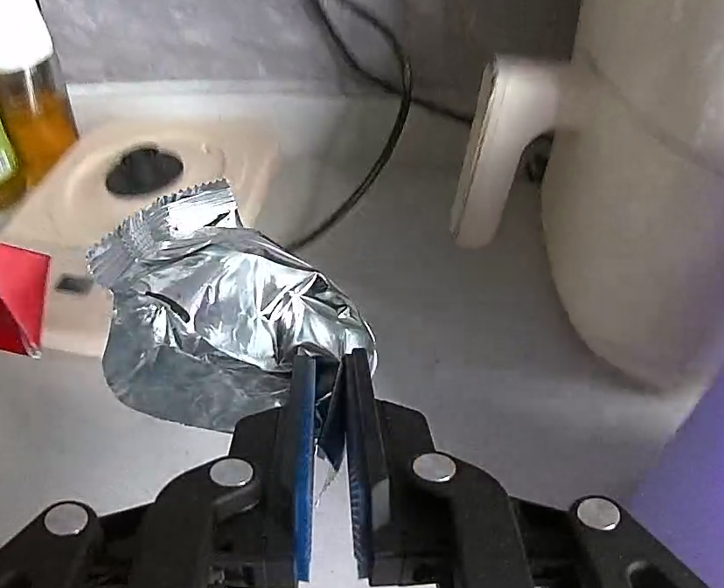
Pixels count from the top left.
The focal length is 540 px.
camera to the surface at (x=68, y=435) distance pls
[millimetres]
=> 235
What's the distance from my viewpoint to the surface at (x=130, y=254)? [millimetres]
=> 117
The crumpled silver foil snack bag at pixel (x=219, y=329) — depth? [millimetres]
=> 115
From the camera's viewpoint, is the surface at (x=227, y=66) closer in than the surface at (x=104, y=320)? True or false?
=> False.
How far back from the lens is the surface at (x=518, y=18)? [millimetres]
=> 337
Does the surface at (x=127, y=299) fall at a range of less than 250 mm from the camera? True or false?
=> True.
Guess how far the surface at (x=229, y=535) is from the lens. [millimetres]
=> 71
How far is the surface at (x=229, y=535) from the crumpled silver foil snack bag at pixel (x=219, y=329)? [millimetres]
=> 53
